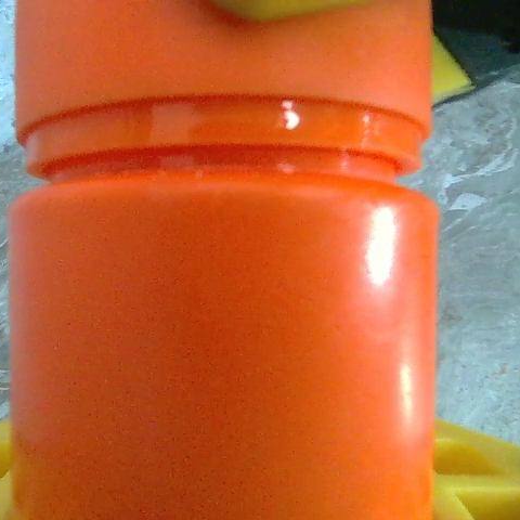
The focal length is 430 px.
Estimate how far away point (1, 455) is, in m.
0.071
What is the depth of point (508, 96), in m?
0.494
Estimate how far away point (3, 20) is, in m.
0.488
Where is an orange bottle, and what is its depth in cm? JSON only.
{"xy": [222, 255], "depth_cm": 4.6}
